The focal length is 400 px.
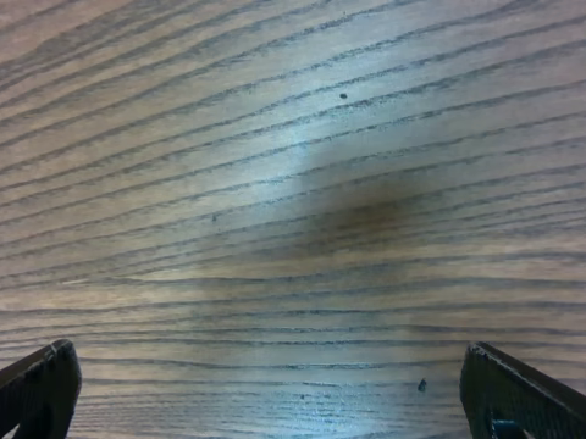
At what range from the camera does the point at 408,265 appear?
0.15 metres

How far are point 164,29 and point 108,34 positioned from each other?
2.4cm

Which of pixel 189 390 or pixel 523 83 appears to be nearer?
pixel 523 83

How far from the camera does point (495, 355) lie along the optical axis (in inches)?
3.38

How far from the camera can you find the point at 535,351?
0.14 metres

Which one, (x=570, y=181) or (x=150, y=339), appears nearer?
(x=570, y=181)

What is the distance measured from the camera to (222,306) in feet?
0.51

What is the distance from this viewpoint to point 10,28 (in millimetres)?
154

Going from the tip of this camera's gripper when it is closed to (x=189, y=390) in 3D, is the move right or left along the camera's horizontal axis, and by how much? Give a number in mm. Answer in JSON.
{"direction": "left", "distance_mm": 37}

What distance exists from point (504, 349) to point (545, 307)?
0.02 meters

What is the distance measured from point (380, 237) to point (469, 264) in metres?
0.03

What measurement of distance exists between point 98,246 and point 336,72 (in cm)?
11.7

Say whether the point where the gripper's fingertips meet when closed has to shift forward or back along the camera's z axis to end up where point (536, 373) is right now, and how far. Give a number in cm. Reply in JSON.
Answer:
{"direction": "back", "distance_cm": 1.7}

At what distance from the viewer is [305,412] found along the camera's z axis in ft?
0.52

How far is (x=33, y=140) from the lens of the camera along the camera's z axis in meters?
0.16

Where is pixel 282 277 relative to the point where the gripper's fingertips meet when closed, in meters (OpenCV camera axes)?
(0.002, -0.012, 0.057)

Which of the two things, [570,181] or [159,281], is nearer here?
[570,181]

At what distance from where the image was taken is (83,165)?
157mm

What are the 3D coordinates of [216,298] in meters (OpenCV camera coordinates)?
(-0.031, 0.031, 0.156)

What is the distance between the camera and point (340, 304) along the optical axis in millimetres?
151

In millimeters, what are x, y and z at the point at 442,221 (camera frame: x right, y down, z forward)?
(52, 1, 143)

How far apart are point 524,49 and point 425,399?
12.7 cm

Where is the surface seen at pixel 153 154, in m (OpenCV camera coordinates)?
(-0.055, -0.026, 0.153)

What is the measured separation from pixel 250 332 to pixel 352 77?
10.3 centimetres

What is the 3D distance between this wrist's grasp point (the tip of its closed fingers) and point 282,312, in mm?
59
